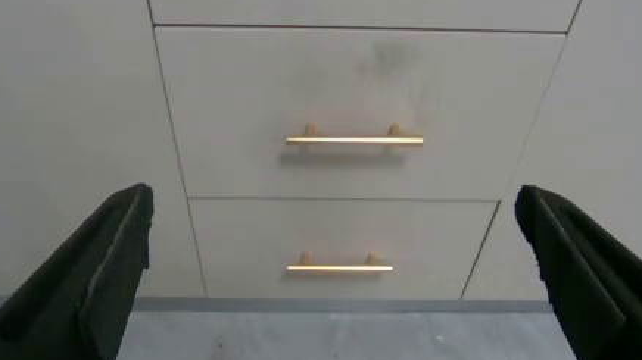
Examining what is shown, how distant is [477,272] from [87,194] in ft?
2.044

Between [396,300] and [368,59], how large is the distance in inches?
18.72

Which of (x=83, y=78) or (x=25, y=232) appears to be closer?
(x=83, y=78)

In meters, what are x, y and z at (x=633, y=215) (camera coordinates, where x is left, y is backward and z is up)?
(-0.475, -0.740, -0.054)

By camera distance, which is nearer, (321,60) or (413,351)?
(321,60)

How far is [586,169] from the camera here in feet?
2.184

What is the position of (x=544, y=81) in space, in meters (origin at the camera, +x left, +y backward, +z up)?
(-0.255, -0.565, 0.112)

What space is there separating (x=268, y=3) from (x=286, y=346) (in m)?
0.537

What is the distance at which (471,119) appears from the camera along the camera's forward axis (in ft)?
1.952

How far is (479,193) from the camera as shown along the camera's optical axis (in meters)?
0.683

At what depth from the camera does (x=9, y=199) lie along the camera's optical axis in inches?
25.18

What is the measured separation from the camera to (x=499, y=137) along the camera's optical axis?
2.021 ft

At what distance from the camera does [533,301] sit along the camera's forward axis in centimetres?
83.5

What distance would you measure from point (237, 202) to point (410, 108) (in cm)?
26.4

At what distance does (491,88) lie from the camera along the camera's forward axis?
0.566 meters

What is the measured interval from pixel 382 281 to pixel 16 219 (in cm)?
57.2

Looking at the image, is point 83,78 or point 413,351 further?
point 413,351

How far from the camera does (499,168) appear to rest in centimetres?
65.2

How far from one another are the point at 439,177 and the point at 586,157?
195 millimetres

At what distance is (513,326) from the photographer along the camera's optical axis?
0.822 metres

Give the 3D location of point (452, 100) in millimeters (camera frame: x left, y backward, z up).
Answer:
(-154, -573, 92)
